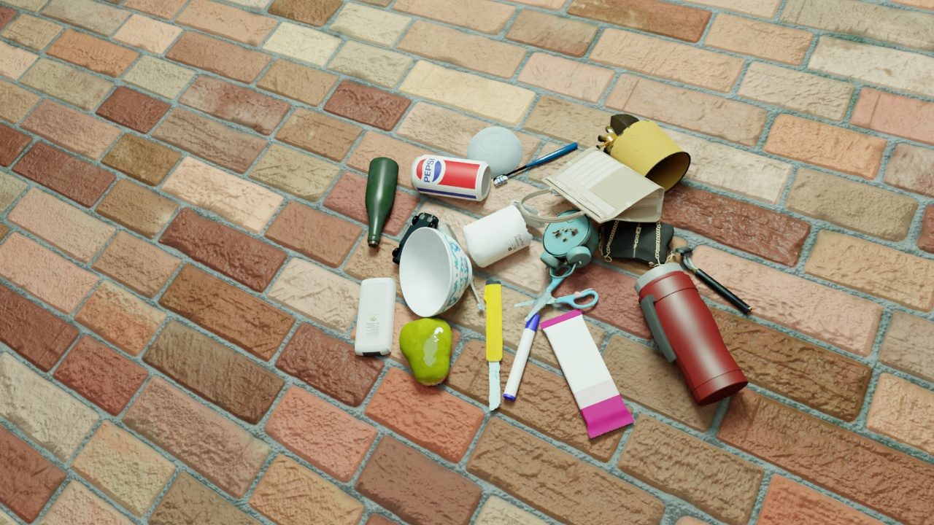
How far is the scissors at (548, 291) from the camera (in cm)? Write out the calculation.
Opposite edges: (514, 306), (593, 290)
Real span parallel to the image plane ≈ 13.1 cm
Span in the image = √((593 − 514)² + (306 − 290)²) = 81 px
Focal length ≈ 670 px
Depth = focal length × real span ÷ span in the image = 670 × 13.1 ÷ 81 = 108.4 cm
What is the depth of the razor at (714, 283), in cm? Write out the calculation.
Opposite edges: (679, 247), (746, 314)
Real span parallel to the image plane ≈ 14.7 cm
Span in the image = √((746 − 679)² + (314 − 247)²) = 95 px
Depth = focal length × real span ÷ span in the image = 670 × 14.7 ÷ 95 = 103.7 cm
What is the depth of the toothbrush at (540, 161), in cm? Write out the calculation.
Opposite edges: (492, 183), (577, 143)
Real span parallel to the image plane ≈ 16.9 cm
Span in the image = √((577 − 492)² + (183 − 143)²) = 94 px
Depth = focal length × real span ÷ span in the image = 670 × 16.9 ÷ 94 = 120.5 cm
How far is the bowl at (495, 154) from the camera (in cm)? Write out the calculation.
Opposite edges: (475, 134), (518, 166)
Real span parallel to the image plane ≈ 9.8 cm
Span in the image = √((518 − 475)² + (166 − 134)²) = 54 px
Depth = focal length × real span ÷ span in the image = 670 × 9.8 ÷ 54 = 121.6 cm
